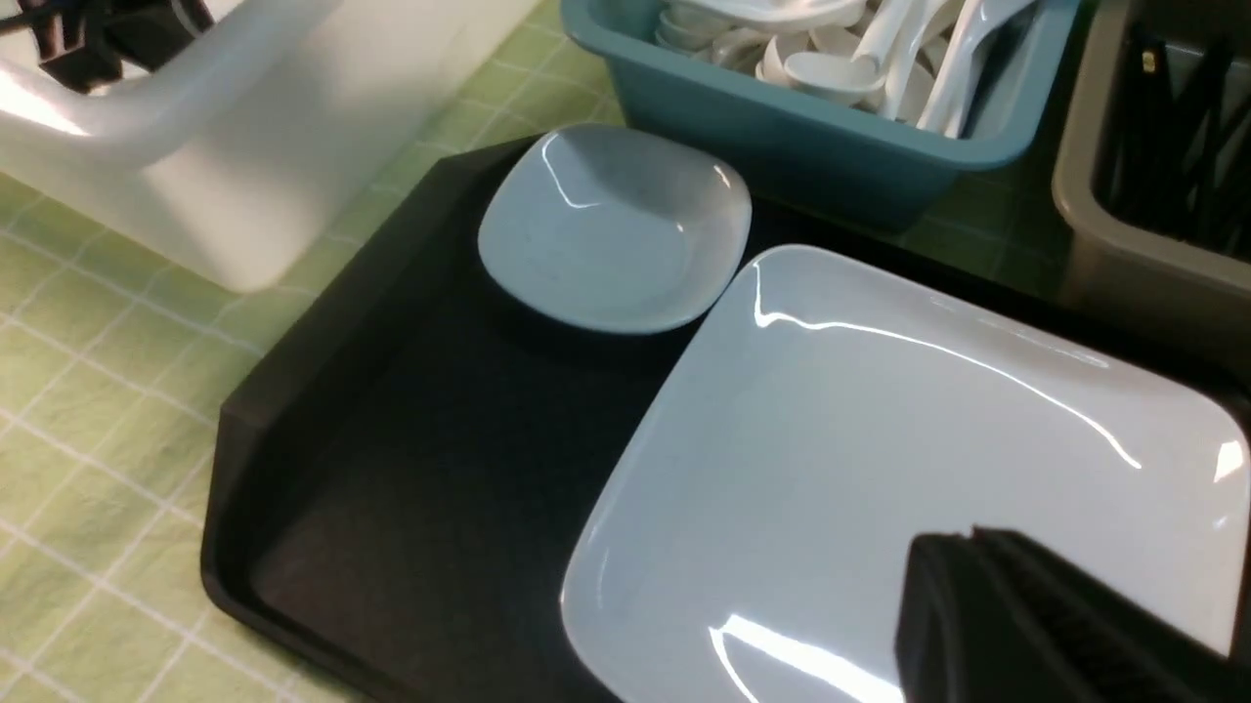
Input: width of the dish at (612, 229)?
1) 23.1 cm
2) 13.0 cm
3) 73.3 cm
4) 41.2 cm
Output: 2)
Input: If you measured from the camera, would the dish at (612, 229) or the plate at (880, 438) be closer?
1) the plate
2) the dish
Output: 1)
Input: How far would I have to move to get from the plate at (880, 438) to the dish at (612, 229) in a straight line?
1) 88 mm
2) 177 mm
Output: 2)
